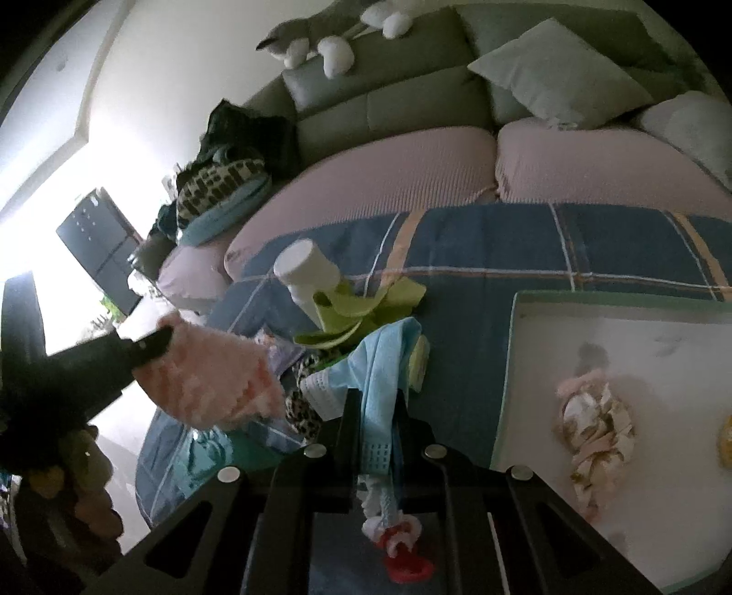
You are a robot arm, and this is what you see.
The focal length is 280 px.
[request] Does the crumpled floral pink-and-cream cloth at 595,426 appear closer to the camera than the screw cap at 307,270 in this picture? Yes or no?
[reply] Yes
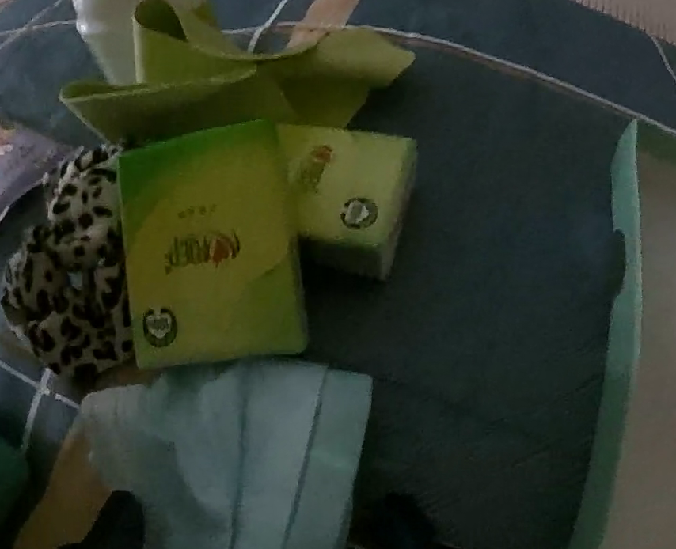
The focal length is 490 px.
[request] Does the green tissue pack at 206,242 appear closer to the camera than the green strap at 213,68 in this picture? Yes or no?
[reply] Yes
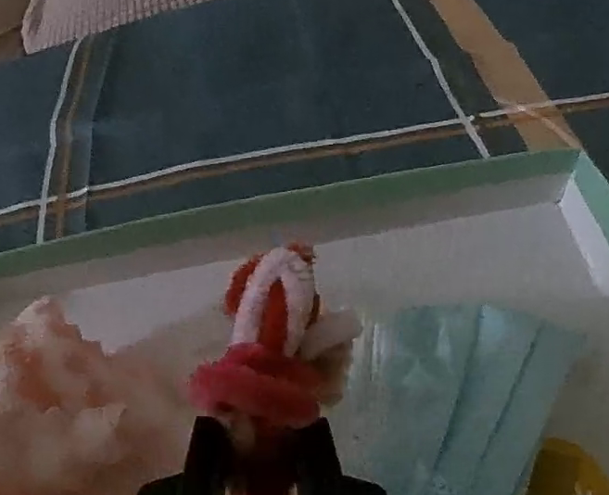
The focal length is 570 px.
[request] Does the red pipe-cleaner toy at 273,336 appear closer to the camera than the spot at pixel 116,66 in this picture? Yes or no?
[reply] Yes
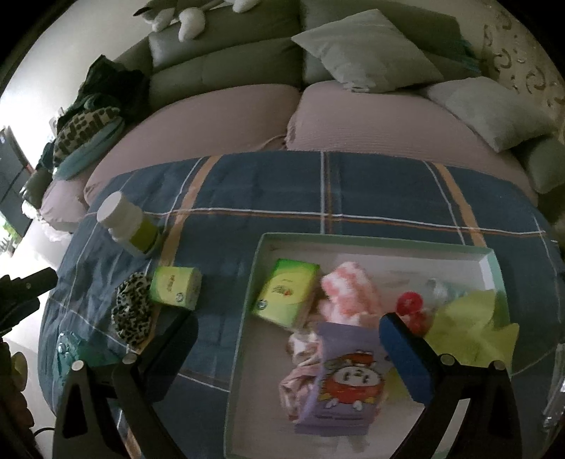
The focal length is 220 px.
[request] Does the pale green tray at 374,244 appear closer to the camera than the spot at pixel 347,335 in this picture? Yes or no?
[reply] No
